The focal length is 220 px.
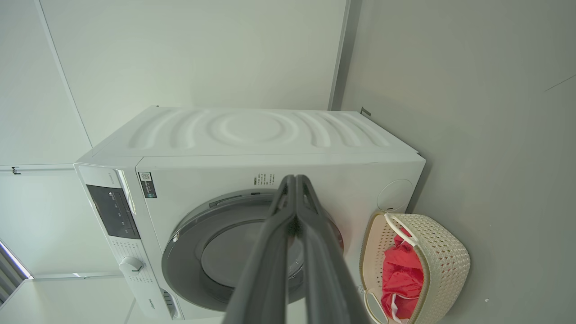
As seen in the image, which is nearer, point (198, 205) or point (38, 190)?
point (198, 205)

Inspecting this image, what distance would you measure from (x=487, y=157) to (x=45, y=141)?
1661 mm

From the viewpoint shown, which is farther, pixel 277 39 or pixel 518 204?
pixel 277 39

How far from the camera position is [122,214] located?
1.686ft

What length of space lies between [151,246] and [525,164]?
33.60 inches

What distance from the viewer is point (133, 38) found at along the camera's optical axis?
874mm

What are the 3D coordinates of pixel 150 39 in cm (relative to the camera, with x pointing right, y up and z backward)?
(-56.8, 58.0, -89.0)

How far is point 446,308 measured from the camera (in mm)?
489

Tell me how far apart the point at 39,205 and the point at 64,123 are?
0.502 metres

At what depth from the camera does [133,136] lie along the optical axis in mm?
601

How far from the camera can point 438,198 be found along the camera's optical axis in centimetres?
60.5

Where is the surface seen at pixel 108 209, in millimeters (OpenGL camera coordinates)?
(-418, -69, -507)

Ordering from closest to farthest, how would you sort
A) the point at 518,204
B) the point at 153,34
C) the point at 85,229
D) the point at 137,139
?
the point at 518,204
the point at 137,139
the point at 153,34
the point at 85,229

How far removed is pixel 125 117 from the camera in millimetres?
1028

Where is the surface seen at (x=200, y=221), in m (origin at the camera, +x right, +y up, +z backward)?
(-0.201, -0.097, -0.513)

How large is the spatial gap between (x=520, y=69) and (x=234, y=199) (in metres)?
0.615

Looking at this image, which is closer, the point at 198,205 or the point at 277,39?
the point at 198,205

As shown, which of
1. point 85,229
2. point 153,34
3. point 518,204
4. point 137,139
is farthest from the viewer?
point 85,229

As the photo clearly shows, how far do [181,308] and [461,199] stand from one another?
0.909m

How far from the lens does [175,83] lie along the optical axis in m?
0.997

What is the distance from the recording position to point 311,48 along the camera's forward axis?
3.353 feet

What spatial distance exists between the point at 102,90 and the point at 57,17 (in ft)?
0.968

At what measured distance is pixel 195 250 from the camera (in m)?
0.560
